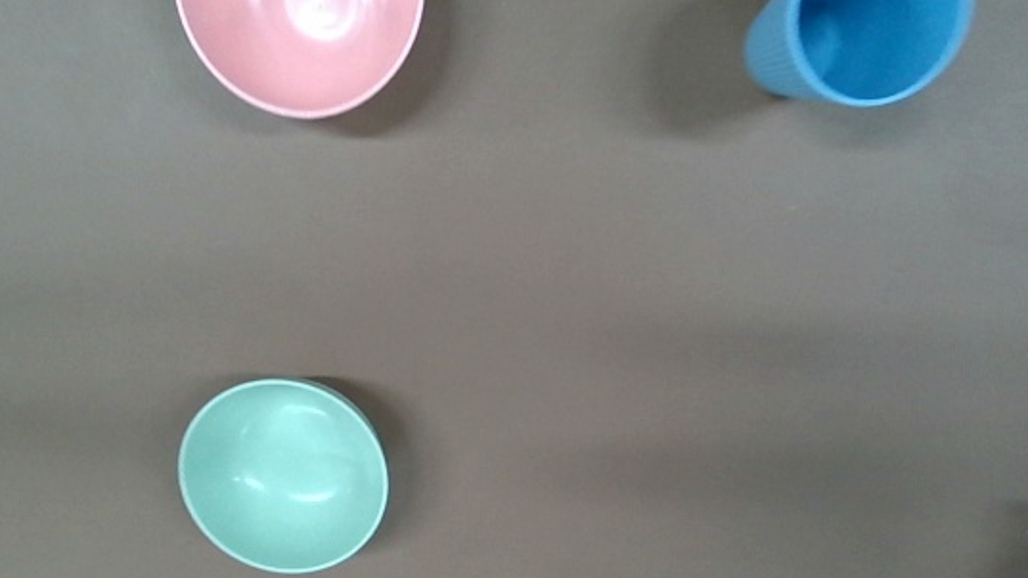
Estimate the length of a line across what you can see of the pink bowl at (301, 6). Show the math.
Physical size: about 13.0 cm
Edges: (180, 17), (420, 17)
Size in pixels = 420 - 180 = 240 px
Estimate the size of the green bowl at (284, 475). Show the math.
Physical size: about 13.6 cm
Edges: (178, 476), (385, 476)
Size in pixels = 385 - 178 = 207 px
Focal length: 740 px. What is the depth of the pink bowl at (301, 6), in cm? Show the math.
Distance from the camera = focal length * physical size / size in pixels = 740 * 13.0 / 240 = 40.1 cm
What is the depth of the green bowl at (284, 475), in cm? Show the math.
Distance from the camera = focal length * physical size / size in pixels = 740 * 13.6 / 207 = 48.6 cm
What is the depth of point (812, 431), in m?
0.509
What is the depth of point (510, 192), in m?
0.471
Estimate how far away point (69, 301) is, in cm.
49.8
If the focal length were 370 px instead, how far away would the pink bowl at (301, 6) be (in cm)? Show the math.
Distance from the camera = focal length * physical size / size in pixels = 370 * 13.0 / 240 = 20.0 cm
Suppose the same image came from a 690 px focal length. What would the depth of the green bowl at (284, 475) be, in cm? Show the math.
Distance from the camera = focal length * physical size / size in pixels = 690 * 13.6 / 207 = 45.3 cm
